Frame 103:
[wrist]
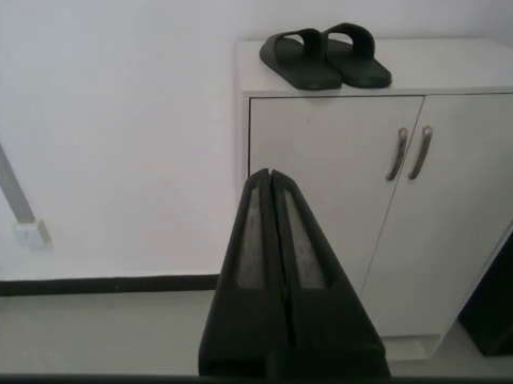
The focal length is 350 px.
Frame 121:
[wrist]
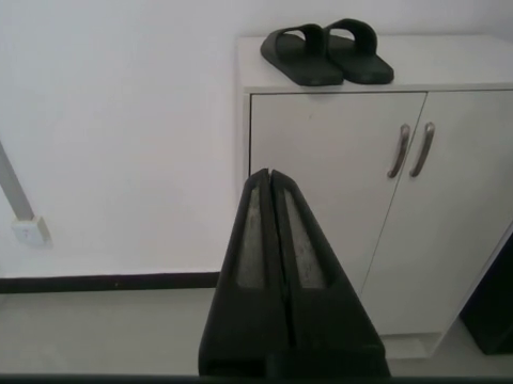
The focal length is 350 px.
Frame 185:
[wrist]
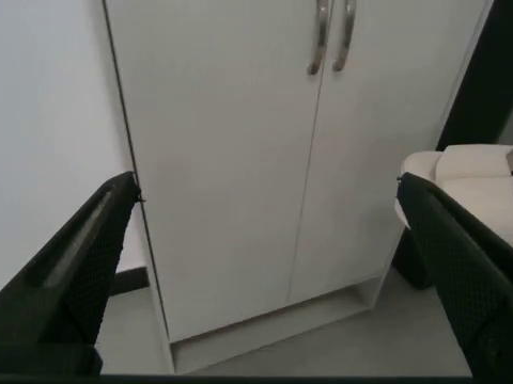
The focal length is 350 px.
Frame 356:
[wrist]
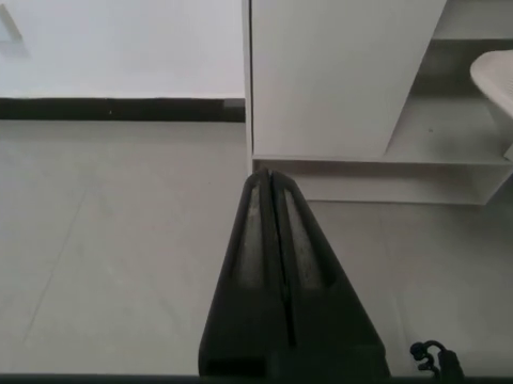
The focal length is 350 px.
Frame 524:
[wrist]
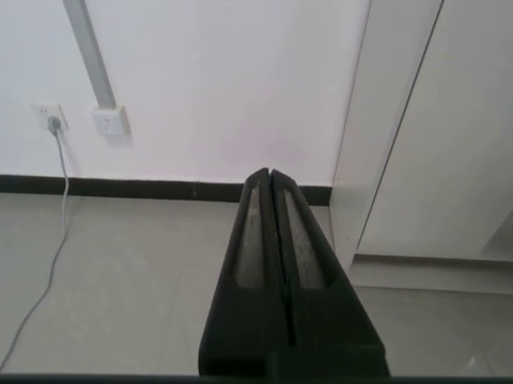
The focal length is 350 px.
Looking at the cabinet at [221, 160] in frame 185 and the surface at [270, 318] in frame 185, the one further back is the surface at [270, 318] in frame 185.
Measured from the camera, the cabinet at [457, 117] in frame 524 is 0.464m away.
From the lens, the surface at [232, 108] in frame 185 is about 0.380m away.
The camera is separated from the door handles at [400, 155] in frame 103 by 0.493m.
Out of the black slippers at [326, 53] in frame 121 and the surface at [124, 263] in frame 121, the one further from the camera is the surface at [124, 263] in frame 121.
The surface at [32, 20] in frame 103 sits 0.589m from the camera.
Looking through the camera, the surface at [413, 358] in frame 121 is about 0.903m away.
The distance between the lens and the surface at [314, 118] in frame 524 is 0.757m.
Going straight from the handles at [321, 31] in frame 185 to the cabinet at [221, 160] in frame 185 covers 0.179m.
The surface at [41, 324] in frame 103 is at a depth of 0.892m.
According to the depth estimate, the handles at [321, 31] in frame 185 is 0.379m from the camera.
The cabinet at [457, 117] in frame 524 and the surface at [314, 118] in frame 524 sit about 0.330m from each other.
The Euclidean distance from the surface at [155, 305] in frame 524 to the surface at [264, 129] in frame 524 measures 0.447m.
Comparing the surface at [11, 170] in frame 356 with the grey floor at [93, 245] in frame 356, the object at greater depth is the surface at [11, 170] in frame 356.
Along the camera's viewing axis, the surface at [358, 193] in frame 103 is 0.535m out.
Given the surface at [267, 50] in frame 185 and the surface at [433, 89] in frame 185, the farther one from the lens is the surface at [433, 89] in frame 185.
